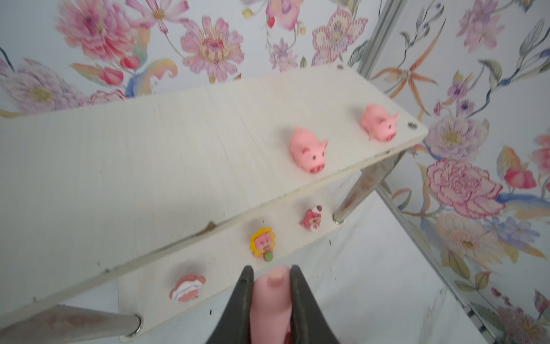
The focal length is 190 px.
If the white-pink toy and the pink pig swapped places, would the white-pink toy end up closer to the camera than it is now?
Yes.
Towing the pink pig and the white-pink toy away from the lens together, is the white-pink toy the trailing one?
No.
